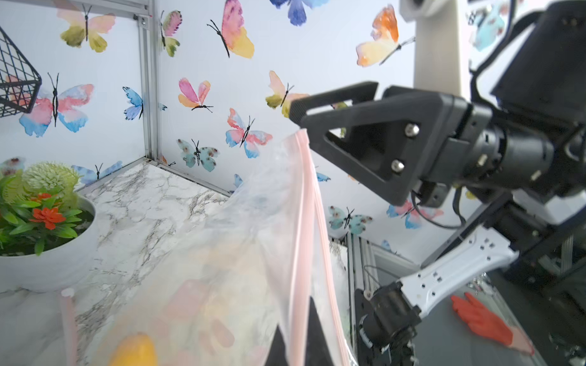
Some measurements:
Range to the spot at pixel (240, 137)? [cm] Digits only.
65.8

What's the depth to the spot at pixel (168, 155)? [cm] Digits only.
72.9

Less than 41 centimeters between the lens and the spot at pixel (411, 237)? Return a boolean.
false

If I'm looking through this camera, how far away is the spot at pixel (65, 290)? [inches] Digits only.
14.1

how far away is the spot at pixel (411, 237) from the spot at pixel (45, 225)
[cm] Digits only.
86.6

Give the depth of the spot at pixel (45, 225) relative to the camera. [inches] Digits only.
11.4

